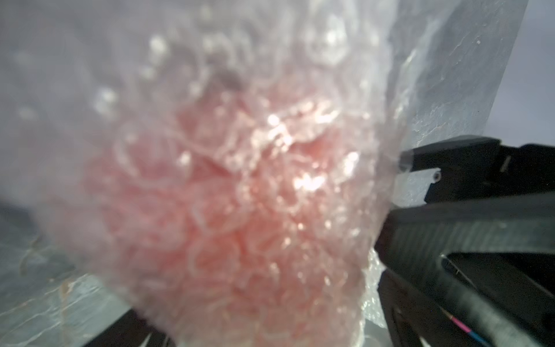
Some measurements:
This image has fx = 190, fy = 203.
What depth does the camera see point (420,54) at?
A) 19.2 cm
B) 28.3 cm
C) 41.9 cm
A
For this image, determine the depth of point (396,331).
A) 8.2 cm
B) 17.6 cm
A
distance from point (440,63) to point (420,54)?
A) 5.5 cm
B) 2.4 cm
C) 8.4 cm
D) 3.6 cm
A
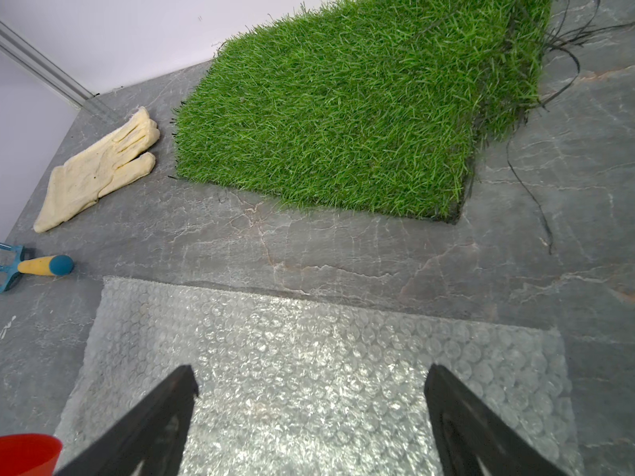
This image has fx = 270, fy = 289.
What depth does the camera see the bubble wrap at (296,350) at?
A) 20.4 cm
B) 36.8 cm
A
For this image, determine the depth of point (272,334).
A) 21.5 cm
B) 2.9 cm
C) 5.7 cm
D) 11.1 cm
A
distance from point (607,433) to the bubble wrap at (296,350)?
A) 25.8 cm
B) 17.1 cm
B
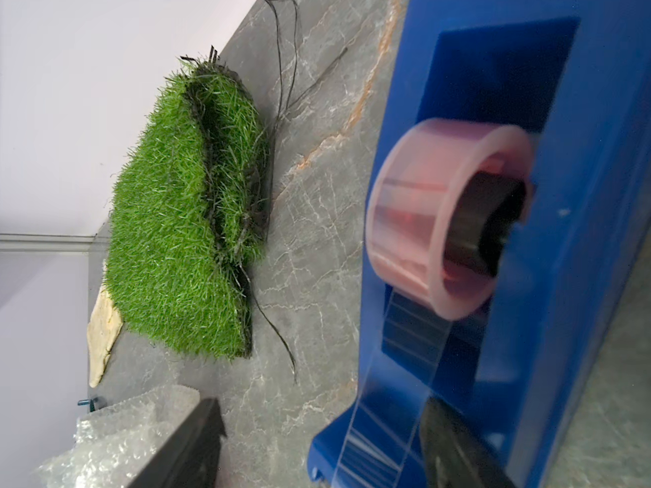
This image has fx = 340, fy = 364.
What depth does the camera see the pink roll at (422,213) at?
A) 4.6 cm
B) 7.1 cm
B
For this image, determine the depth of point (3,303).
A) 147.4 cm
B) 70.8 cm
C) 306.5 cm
B
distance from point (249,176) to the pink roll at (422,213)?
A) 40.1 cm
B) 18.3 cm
B
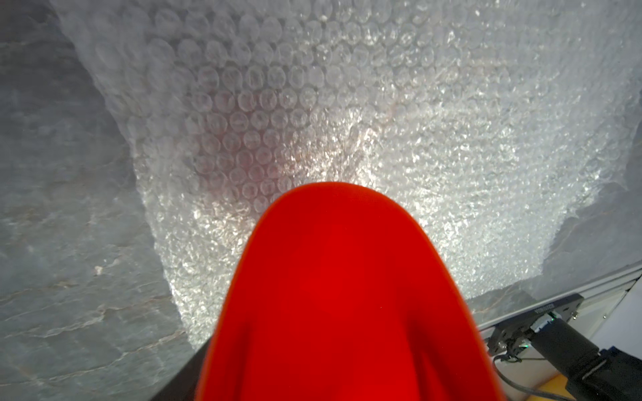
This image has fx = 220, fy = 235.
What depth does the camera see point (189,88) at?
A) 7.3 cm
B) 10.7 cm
B
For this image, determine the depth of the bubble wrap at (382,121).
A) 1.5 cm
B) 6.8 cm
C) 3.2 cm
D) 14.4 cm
D
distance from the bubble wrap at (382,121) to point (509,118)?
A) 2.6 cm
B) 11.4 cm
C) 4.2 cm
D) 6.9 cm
B
